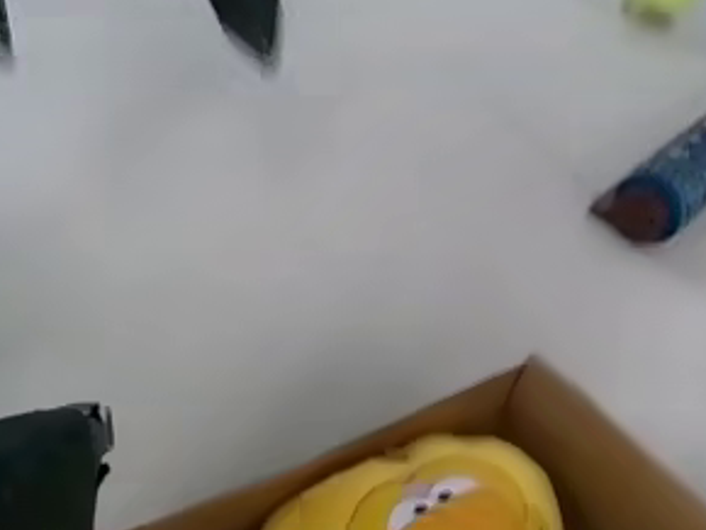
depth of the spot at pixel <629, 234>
46.8 centimeters
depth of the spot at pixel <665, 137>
56.0 centimeters
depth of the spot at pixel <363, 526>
22.8 centimeters
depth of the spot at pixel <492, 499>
24.1 centimeters
